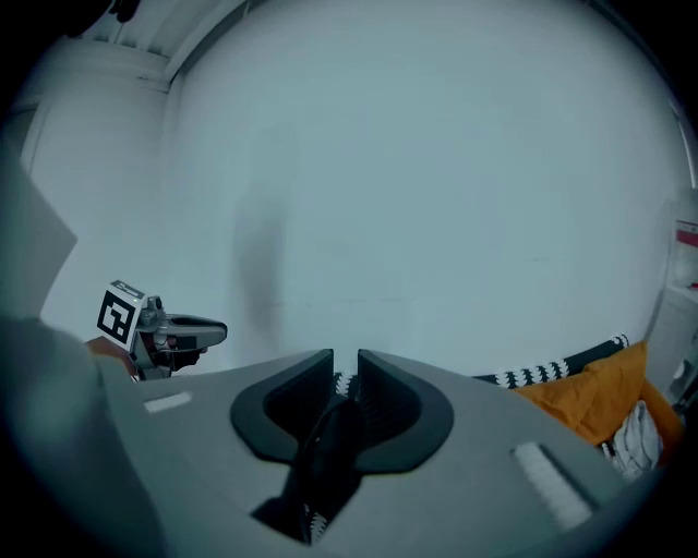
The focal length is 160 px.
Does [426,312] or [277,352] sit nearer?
[426,312]

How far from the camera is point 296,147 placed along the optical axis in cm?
41.4

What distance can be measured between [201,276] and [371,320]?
0.898 m

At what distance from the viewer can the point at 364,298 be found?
1.553 ft

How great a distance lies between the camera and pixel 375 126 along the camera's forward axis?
0.340m

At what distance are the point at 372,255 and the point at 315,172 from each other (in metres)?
0.289

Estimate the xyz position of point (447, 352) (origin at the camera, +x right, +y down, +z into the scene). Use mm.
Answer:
(297, 232, 434)

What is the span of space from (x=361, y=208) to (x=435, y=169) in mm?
212

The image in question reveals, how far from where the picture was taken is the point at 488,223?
12.81 inches

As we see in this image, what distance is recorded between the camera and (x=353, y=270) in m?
0.464

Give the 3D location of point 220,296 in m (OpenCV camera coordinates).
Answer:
(-0.628, 0.100, 0.678)

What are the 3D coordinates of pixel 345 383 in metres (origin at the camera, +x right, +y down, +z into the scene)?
(-0.018, 0.381, 0.527)

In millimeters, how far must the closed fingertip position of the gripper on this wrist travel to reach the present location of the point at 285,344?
618

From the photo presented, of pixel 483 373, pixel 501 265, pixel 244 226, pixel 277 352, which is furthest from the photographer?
pixel 277 352

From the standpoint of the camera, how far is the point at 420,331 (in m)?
0.445

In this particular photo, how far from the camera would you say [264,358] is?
0.684 metres

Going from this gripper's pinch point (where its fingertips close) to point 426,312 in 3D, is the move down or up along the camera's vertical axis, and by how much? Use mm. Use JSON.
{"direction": "down", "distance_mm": 46}

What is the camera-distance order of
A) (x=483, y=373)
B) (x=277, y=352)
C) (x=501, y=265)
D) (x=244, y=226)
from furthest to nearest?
(x=277, y=352) → (x=244, y=226) → (x=483, y=373) → (x=501, y=265)

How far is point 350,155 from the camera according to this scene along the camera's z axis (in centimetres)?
38.2

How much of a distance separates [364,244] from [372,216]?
0.254 feet

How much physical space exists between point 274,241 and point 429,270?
1.594 ft

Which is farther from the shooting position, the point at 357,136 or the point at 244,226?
the point at 244,226

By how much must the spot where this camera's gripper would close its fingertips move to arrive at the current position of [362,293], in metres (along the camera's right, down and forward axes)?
(0.043, -0.003, 0.366)

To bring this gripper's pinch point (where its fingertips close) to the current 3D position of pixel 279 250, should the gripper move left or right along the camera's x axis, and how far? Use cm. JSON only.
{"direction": "left", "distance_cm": 22.9}

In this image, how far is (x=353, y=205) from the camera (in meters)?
0.418

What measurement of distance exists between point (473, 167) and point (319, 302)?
580 millimetres

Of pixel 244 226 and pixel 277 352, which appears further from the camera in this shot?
pixel 277 352
